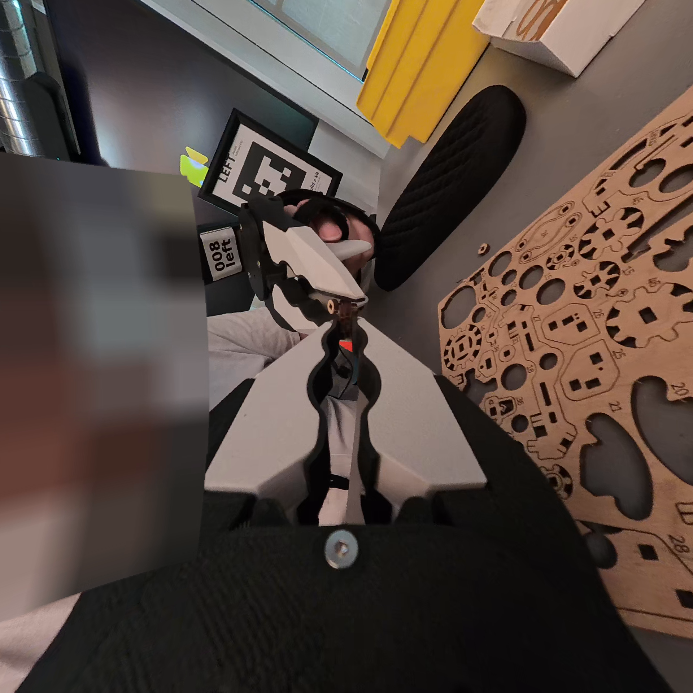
<question>Tell me how far into the scene the point at column 344, row 207 sits, measured from the camera. Use centimeters. A rough figure will do.</question>
<answer>approx. 26 cm</answer>
<question>distance from camera to the point at column 334, row 112 in centimeters? A rough figure will do.</question>
<answer>approx. 230 cm</answer>
<question>Say the depth of the point at column 310, row 665. Use centimeters. A rough figure will do.</question>
<answer>approx. 4 cm</answer>
<question>depth check: the point at column 566, row 543 vs the point at column 628, row 102, which is farther</question>
<answer>the point at column 628, row 102</answer>
<question>Need depth of the point at column 453, row 290 from the camera. Use centimeters. A rough figure will do.</question>
<answer>approx. 21 cm</answer>
<question>distance camera the point at column 484, row 128
Use centimeters. A rough figure will do.</question>
<answer>approx. 22 cm</answer>
<question>Give an estimate of the distance between the point at column 334, row 112 and the point at column 310, row 665. Use centimeters. A rough figure will do.</question>
<answer>approx. 295 cm</answer>
